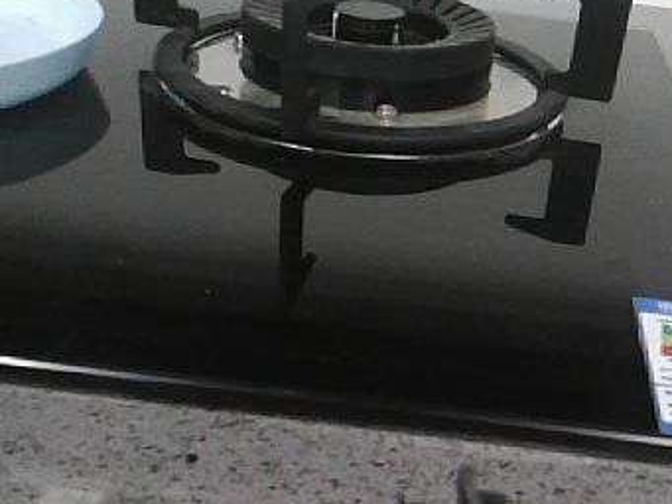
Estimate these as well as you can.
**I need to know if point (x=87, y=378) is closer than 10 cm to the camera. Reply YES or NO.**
NO

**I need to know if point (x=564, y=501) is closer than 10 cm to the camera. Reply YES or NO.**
NO

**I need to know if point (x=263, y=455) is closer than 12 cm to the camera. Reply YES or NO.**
NO

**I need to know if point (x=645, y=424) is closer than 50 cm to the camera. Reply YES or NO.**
YES

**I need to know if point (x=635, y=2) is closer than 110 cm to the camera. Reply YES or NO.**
YES

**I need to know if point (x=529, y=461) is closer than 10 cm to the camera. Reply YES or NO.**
NO

